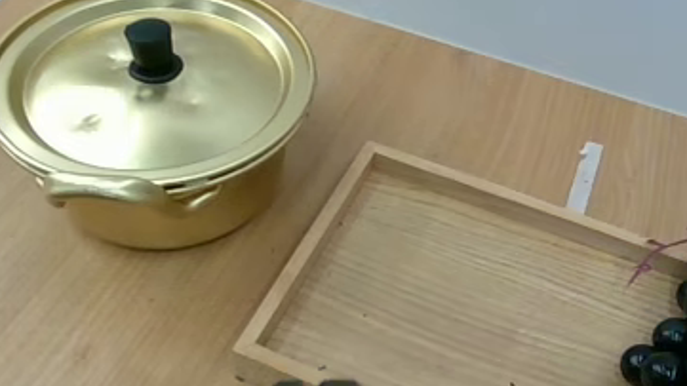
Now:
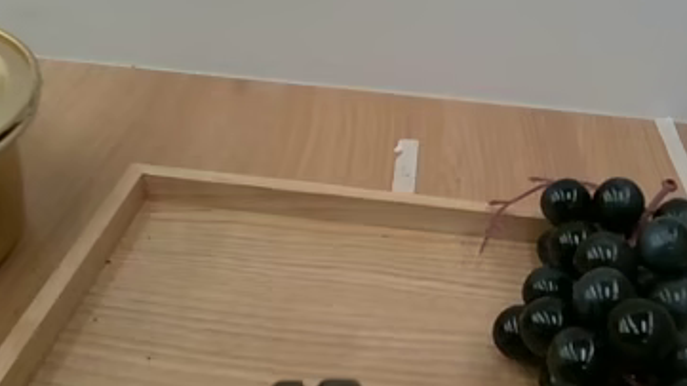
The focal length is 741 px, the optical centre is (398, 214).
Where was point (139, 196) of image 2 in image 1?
[369, 169]
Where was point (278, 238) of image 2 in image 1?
[470, 228]
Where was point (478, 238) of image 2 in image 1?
[631, 264]
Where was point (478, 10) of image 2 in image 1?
out of view
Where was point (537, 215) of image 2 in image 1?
[685, 263]
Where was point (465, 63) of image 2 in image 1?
[663, 77]
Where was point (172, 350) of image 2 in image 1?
[380, 312]
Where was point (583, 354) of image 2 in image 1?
out of view
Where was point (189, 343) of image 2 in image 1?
[393, 308]
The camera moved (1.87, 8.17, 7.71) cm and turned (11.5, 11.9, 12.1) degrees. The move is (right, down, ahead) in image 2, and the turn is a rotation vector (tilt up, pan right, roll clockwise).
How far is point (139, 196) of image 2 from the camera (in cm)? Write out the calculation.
In image 1: (369, 169)
Lens distortion: small
Without the rotation = (369, 169) rotated by (-11.5, -11.9, -12.1) degrees = (218, 343)
Parallax in y = 343 − 196 = 147 px
Pixels from centre = 343 − 214 = 129 px
Depth = (focal length × move down − pixels from centre × move ahead) ÷ parallax = (741 × 8.17 − 129 × 7.71) ÷ 147 = (6053.97 − 994.59) ÷ 147 = 5059.38 ÷ 147 = 34.4 cm
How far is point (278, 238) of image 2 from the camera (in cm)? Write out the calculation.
In image 1: (470, 228)
Lens distortion: small
Without the rotation = (470, 228) rotated by (-11.5, -11.9, -12.1) degrees = (333, 379)
Parallax in y = 379 − 238 = 141 px
Pixels from centre = 379 − 214 = 165 px
Depth = (focal length × move down − pixels from centre × move ahead) ÷ parallax = (741 × 8.17 − 165 × 7.71) ÷ 141 = (6053.97 − 1272.15) ÷ 141 = 4781.82 ÷ 141 = 33.9 cm
